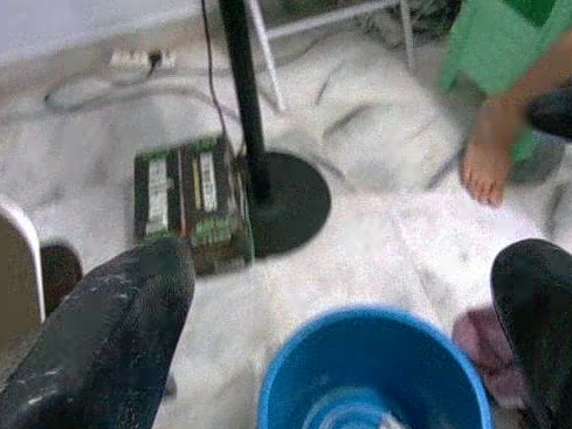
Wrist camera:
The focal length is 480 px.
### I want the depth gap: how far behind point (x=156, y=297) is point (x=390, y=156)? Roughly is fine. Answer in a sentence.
Point (x=390, y=156) is 100 centimeters farther back.

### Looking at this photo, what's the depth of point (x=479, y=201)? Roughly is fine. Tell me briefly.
99 centimeters, roughly.

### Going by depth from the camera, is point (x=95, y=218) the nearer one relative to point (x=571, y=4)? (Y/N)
N

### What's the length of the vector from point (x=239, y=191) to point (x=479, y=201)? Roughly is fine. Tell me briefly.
Roughly 51 centimeters in a straight line.

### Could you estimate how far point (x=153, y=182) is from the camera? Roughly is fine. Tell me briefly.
88 centimeters from the camera.

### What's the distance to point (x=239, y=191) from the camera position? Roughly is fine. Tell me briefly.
Roughly 89 centimeters.

